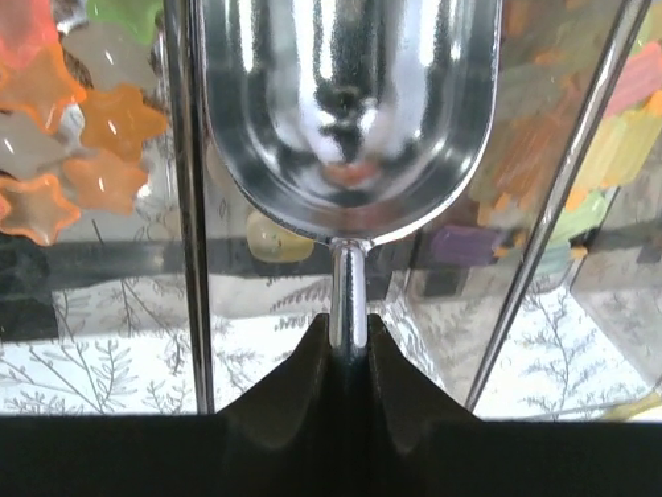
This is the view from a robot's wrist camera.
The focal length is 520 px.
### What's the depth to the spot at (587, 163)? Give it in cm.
Around 17.7 cm.

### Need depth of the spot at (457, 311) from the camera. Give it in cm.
Around 22.3 cm.

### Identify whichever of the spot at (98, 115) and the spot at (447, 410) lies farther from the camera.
The spot at (98, 115).

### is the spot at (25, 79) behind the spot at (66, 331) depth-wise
Nope.

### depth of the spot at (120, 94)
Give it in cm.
Around 13.5 cm.

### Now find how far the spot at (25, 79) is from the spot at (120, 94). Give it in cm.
Around 2.1 cm.

